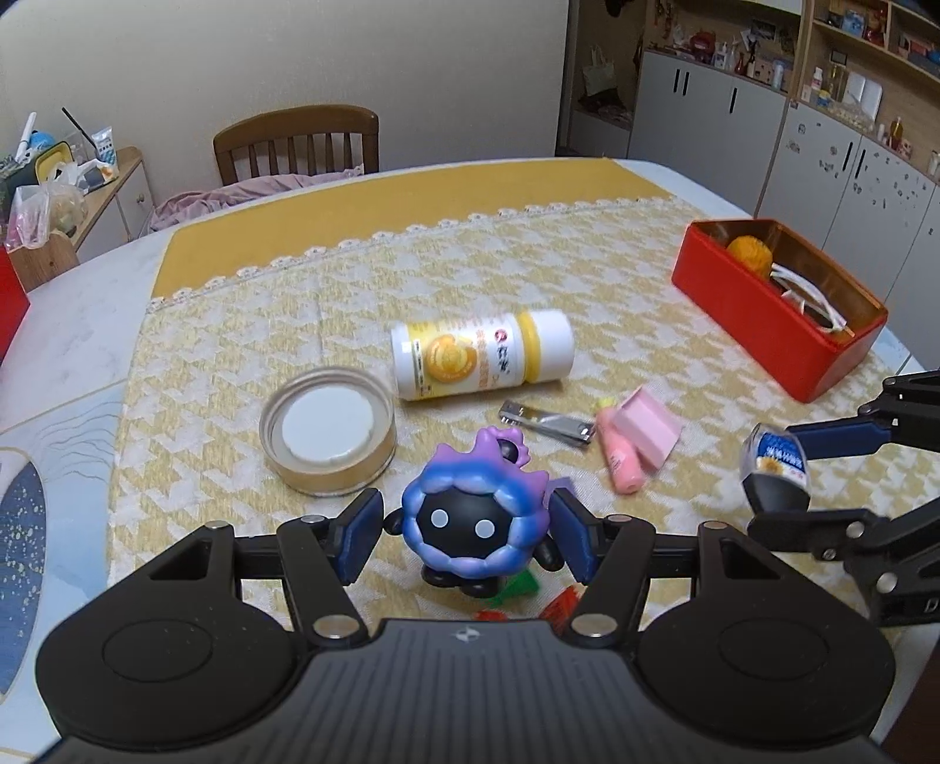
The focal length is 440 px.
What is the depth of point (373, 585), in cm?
19.4
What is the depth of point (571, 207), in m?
0.485
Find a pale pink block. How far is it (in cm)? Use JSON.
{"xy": [641, 417], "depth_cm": 25.1}
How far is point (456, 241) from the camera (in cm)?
41.6
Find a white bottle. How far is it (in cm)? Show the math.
Location: (455, 357)
Opposite edges: (393, 362), (574, 346)
Apparent size = √((574 - 393)² + (362 - 346)²) = 182 px
Real size ≈ 10.7 cm
Depth = focal length × real size / apparent size = 440 × 10.7 / 182 = 25.9 cm
